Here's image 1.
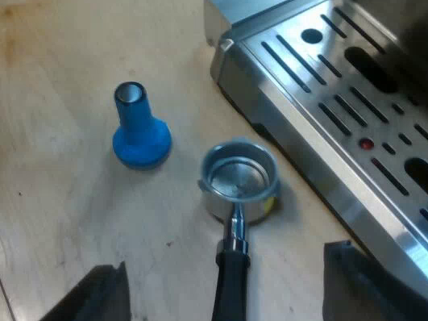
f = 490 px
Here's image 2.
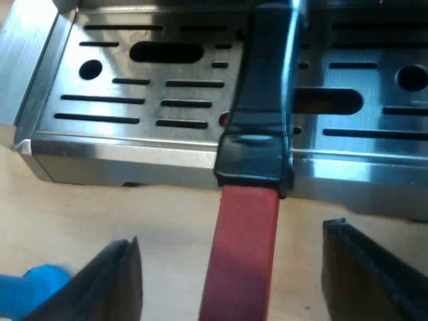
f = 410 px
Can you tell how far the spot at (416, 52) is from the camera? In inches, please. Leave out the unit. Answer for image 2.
10.0
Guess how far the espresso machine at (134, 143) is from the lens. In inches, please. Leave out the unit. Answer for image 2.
10.8
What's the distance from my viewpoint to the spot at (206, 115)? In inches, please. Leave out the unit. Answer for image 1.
18.0
